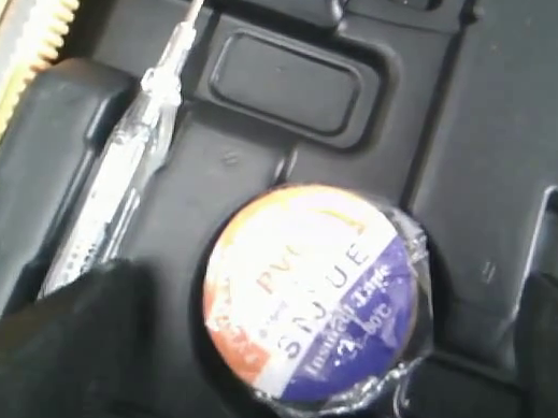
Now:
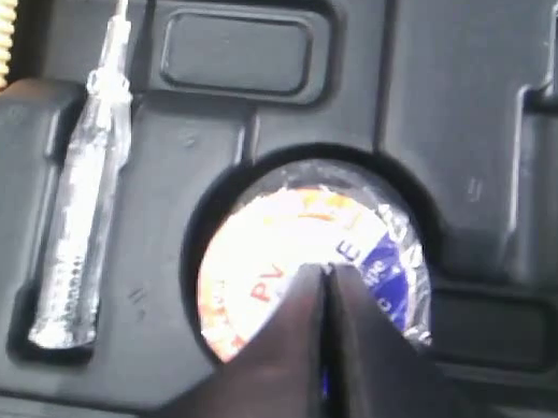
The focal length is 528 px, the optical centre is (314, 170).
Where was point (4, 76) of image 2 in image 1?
[56, 49]
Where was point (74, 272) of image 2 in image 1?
[86, 259]
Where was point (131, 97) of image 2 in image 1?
[180, 102]
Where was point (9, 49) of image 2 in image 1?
[67, 24]
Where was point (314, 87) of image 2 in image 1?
[352, 135]
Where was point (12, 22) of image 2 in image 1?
out of view
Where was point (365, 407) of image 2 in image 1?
on the gripper
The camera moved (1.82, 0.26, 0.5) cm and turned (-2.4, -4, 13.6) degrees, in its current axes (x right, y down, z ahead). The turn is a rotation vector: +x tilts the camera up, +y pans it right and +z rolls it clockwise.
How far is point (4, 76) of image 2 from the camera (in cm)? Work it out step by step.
Same point in image 1: (56, 49)
Lens distortion: small
Without the rotation = (56, 49) rotated by (2.4, 4, -13.6) degrees = (75, 89)
Parallax in x = 75 - 4 = 71 px
Pixels from centre = 75 - 314 = -239 px
Depth = (focal length · move right - pixels from centre · move ahead) / parallax = (528 · 1.82 - (-239) · 0.5) / 71 = (960.96 - (-119.5)) / 71 = 1080.46 / 71 = 15.2 cm
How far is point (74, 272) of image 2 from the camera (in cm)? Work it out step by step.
Same point in image 1: (86, 259)
Lens distortion: small
Without the rotation = (86, 259) rotated by (2.4, 4, -13.6) degrees = (153, 280)
Parallax in x = 153 - 74 = 79 px
Pixels from centre = 153 - 314 = -161 px
Depth = (focal length · move right - pixels from centre · move ahead) / parallax = (528 · 1.82 - (-161) · 0.5) / 79 = (960.96 - (-80.5)) / 79 = 1041.46 / 79 = 13.2 cm
